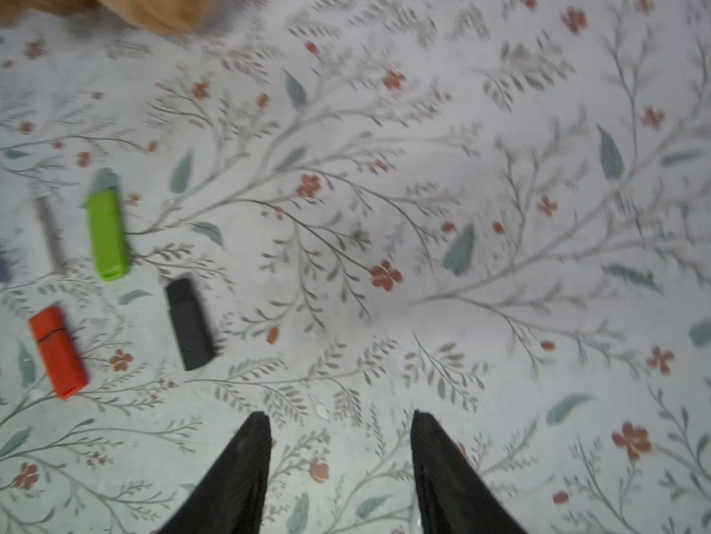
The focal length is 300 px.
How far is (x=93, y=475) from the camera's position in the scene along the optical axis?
182 millimetres

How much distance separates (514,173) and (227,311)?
0.204 m

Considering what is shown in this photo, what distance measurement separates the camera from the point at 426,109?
20.3cm

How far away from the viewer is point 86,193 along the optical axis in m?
0.202

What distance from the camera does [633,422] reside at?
0.180 m

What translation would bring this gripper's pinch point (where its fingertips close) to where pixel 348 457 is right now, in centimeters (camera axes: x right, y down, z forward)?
(0.0, 5.7, 8.4)

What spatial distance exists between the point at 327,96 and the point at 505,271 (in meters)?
0.161

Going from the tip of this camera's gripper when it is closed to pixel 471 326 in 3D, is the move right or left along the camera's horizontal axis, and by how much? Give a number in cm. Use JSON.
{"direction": "right", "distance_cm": 7.5}

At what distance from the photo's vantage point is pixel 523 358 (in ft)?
0.605

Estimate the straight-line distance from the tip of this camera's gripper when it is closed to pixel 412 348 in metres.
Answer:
0.099

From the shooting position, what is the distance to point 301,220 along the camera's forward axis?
19.7 cm

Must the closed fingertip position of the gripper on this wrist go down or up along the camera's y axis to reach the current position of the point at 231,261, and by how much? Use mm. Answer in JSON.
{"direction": "up", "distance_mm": 52}

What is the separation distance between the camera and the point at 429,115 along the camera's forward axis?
0.203 meters

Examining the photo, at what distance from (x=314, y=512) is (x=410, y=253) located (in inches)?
6.14

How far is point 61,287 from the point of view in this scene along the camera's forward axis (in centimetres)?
19.5

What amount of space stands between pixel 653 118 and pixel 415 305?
0.620 feet

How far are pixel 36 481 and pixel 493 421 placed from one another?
0.288 metres

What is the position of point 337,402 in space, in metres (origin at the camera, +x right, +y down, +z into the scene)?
(-0.012, 0.077, 0.184)

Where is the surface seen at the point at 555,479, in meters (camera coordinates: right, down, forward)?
(0.113, 0.112, 0.177)

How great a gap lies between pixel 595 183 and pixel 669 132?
0.056 meters

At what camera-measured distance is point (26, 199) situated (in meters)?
0.203

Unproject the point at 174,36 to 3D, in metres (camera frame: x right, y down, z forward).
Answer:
(-0.137, -0.162, 0.215)
